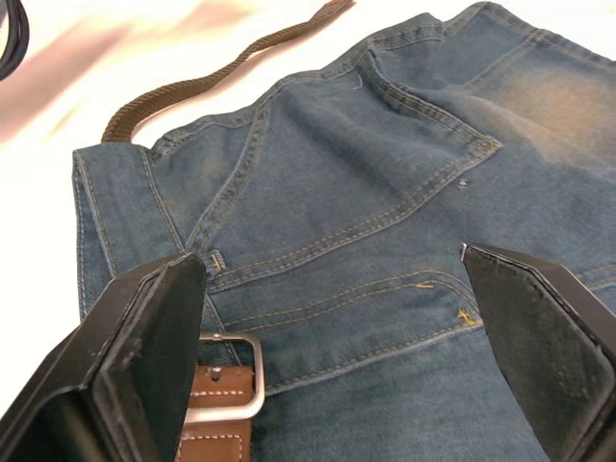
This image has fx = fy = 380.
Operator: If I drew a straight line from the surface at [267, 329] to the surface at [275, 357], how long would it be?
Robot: 14 mm
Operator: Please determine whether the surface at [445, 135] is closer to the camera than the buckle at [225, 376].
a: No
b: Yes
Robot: a: No
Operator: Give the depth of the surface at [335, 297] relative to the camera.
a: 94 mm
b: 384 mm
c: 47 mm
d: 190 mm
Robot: d: 190 mm
